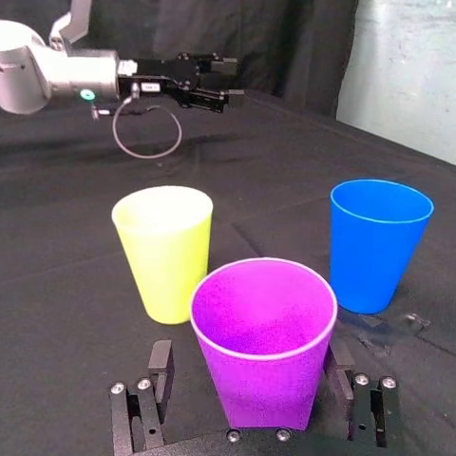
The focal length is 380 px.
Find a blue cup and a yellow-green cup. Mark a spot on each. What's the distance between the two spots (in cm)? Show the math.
Blue cup: pixel (378, 243), depth ≈ 22.6 cm
Yellow-green cup: pixel (165, 249), depth ≈ 21.7 cm
Gap in the image plane ≈ 12.7 cm
Depth gap = 22.6 - 21.7 = 0.9 cm
Distance = sqrt(gap in the image plane^2 + depth gap^2) = sqrt(12.7^2 + 0.9^2) = 12.7 cm
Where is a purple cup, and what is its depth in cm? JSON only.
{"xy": [264, 343], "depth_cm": 19.1}
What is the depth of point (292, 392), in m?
0.158
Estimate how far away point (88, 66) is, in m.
0.418
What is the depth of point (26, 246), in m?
0.354
